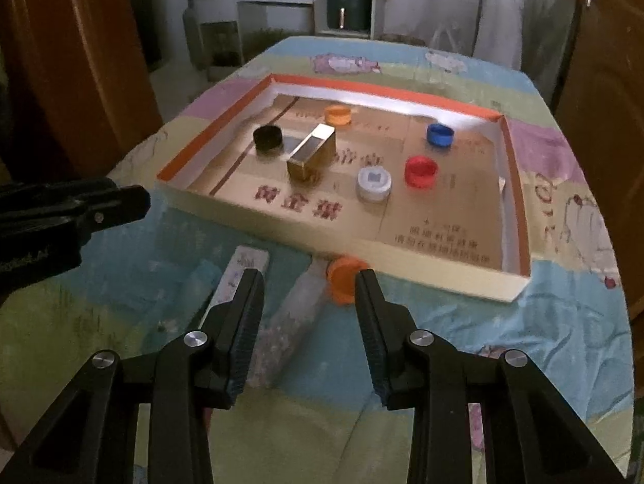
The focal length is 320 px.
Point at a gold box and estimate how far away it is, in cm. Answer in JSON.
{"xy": [313, 154], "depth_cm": 28.2}
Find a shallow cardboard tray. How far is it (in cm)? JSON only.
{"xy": [517, 203], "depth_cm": 22.3}
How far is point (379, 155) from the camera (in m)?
0.30
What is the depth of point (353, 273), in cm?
20.4
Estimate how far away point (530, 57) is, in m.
1.24
